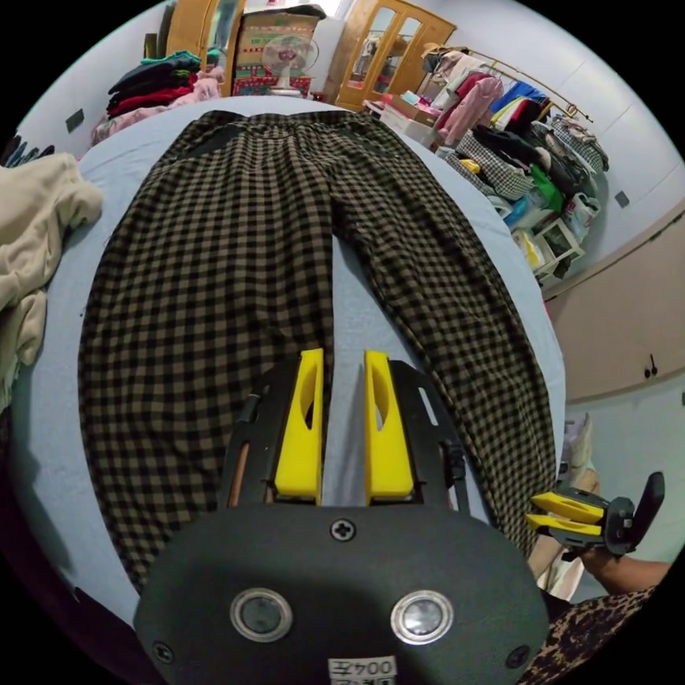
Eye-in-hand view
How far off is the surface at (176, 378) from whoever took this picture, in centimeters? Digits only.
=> 14.3
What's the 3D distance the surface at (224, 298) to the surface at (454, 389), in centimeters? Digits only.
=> 23.0
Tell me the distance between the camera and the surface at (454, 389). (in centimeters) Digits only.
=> 20.1
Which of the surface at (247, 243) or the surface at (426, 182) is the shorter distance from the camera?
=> surface at (247, 243)
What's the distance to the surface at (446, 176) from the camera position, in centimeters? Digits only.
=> 37.2
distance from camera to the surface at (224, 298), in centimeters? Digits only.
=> 17.3
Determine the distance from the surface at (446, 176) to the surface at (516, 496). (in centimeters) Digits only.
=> 58.1
